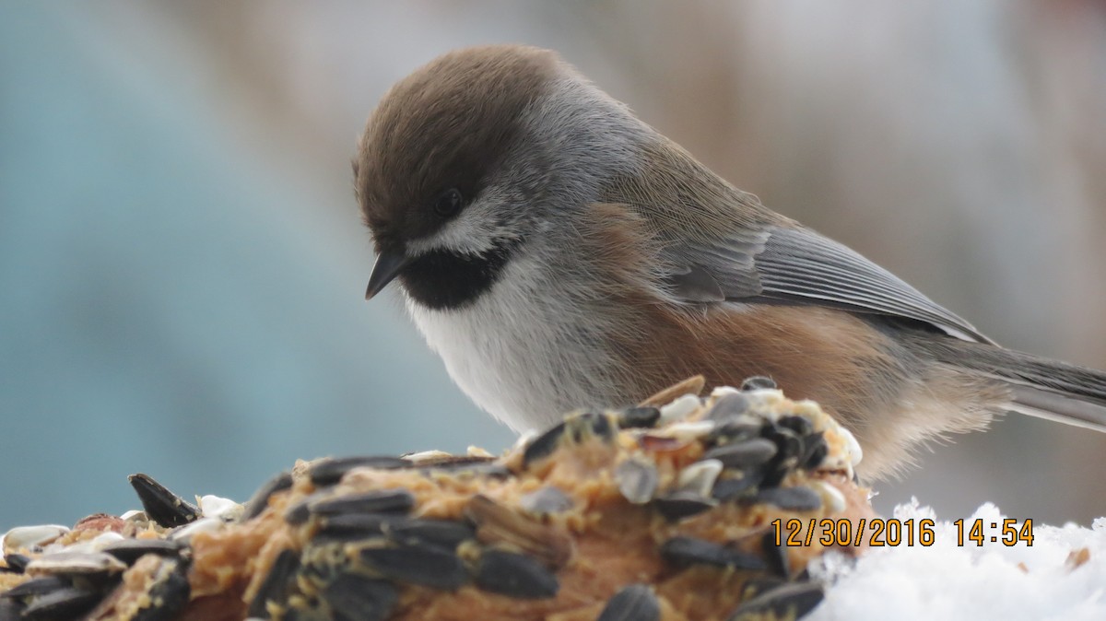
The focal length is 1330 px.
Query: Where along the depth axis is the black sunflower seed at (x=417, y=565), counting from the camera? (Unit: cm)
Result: 16.3 centimeters
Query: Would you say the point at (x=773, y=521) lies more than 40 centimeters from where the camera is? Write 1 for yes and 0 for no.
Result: 0
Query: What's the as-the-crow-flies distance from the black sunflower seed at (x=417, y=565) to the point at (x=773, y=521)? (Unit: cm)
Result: 4.6 centimeters
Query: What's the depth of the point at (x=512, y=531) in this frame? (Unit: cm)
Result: 16.4 centimeters
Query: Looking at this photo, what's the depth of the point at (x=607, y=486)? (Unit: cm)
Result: 16.7 centimeters
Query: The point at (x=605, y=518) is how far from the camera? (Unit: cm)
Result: 16.7 centimeters
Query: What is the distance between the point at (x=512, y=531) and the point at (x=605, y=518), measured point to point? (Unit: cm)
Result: 1.2 centimeters
